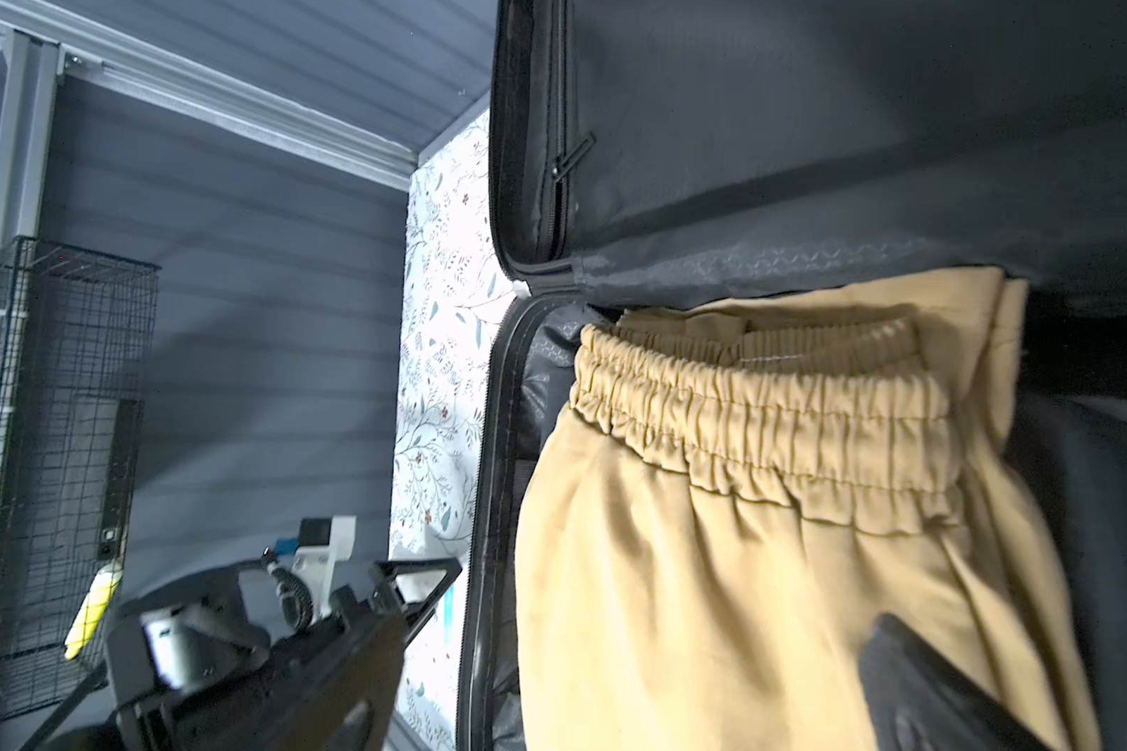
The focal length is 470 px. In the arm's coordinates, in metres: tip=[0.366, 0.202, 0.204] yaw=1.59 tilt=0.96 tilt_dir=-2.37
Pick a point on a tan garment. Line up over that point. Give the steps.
Tan garment: at (772, 488)
Going straight down, the gripper lands at: (796, 575)
Error right in the image ≈ -0.007 m
Error up in the image ≈ 0.025 m
Image right, in the arm's axes = (cos(yaw), sin(yaw)) = (cos(1.59), sin(1.59)) = (-0.019, 1.000)
Image up, in the arm's axes = (-sin(yaw), cos(yaw)) = (-1.000, -0.019)
Move = error right × image right + error up × image up = -0.007 × (-0.019, 1.000) + 0.025 × (-1.000, -0.019) = (-0.025, -0.007) m
Goal = tip + move = (0.366, 0.202) + (-0.025, -0.007) = (0.341, 0.195) m
Length of the move = √((-0.025)² + (-0.007)²) = 0.026 m
Lined up already (within 0.02 m)? 0.026 ≥ 0.02, so no
